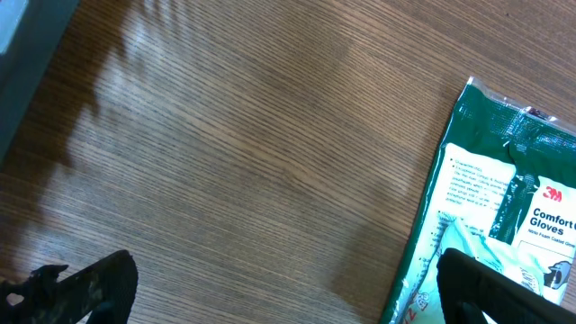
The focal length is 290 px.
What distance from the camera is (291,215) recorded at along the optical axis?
19.2 cm

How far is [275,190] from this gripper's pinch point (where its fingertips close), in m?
0.10

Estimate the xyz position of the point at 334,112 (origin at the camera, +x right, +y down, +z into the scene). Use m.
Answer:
(0.030, -0.033, 0.191)

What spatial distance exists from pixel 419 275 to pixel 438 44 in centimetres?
16.0

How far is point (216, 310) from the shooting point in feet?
0.62

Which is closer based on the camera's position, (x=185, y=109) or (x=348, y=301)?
(x=185, y=109)

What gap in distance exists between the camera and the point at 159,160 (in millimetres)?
179

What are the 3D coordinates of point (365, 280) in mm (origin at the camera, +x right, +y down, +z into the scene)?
(53, 81, 202)

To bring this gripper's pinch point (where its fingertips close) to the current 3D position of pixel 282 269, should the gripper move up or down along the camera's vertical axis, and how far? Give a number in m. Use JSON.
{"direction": "down", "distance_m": 0.037}

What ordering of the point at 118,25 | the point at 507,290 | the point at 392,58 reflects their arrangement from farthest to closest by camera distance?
the point at 392,58 → the point at 118,25 → the point at 507,290

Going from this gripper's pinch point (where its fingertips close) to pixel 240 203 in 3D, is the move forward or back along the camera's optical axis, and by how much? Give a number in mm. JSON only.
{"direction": "forward", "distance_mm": 92}

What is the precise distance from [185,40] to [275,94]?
0.208 feet

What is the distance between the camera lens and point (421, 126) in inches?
7.88

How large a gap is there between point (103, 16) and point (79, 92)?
0.05m

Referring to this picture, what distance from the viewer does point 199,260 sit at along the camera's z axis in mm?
186

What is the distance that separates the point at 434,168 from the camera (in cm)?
20.1

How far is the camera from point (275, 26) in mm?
183

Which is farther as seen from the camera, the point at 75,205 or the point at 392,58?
the point at 392,58

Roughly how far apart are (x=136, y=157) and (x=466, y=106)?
0.723ft

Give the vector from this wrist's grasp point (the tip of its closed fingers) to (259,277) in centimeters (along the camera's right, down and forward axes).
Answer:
(-1.8, 4.2, 9.6)

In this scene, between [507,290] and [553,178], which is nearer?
[507,290]

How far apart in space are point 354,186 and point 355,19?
0.11 m

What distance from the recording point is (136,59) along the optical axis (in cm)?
17.3

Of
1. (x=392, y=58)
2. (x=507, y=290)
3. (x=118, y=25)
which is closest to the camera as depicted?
(x=507, y=290)

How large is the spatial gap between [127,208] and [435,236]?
203 mm

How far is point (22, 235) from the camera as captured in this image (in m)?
0.17

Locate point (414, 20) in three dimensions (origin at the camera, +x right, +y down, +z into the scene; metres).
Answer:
(0.084, -0.096, 0.195)
